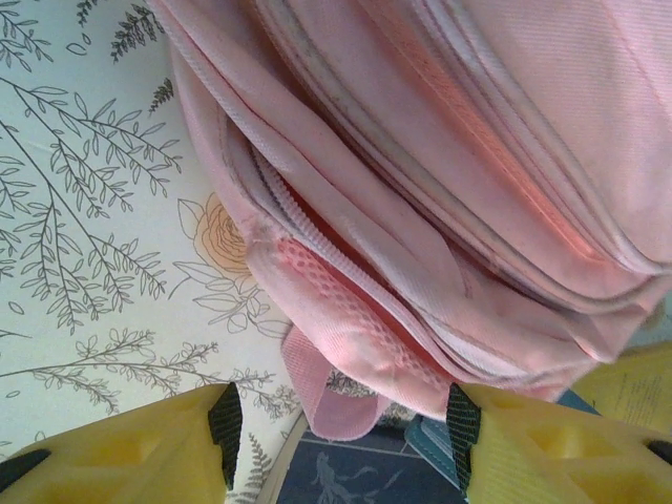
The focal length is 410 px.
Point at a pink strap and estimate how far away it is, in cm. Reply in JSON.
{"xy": [337, 417], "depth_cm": 19.1}
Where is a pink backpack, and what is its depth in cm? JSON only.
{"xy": [442, 175], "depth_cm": 13.9}
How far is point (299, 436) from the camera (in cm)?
19.8
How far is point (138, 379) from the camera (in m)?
0.17
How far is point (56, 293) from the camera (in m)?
0.14
